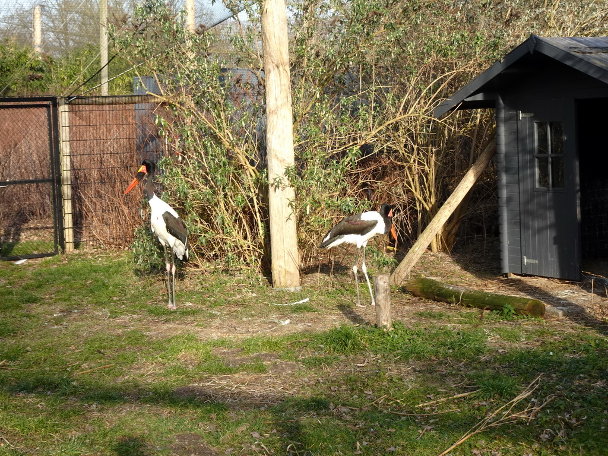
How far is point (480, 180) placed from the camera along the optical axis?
41.2 feet

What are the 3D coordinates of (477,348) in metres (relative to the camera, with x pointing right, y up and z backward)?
(1.75, -1.21, -6.84)

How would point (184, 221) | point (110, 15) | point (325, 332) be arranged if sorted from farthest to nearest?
point (110, 15)
point (184, 221)
point (325, 332)

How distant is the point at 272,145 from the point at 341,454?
17.4ft

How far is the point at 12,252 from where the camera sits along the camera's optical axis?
12969 mm

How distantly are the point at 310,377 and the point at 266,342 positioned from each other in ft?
3.40

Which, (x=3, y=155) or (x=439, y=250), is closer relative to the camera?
(x=439, y=250)

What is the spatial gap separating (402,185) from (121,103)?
18.1 feet

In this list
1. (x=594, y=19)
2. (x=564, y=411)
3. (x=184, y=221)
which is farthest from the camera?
(x=594, y=19)

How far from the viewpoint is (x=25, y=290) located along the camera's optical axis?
33.4 feet

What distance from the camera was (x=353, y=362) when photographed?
21.9 feet

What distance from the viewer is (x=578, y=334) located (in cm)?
719

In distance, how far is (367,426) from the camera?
530cm

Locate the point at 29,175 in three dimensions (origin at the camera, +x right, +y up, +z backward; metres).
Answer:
(-6.14, 1.18, -15.24)

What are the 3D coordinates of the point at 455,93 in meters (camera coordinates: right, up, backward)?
(2.18, 1.93, -9.77)

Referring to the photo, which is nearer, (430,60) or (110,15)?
(430,60)

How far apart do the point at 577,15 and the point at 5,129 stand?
503 inches

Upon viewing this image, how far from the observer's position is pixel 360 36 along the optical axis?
10.1 meters

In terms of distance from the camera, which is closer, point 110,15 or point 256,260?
point 256,260

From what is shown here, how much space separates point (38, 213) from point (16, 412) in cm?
1073

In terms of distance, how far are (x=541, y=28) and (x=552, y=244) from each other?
169 inches

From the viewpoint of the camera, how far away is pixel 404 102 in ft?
35.6

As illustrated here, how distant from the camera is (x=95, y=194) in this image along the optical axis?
1335cm
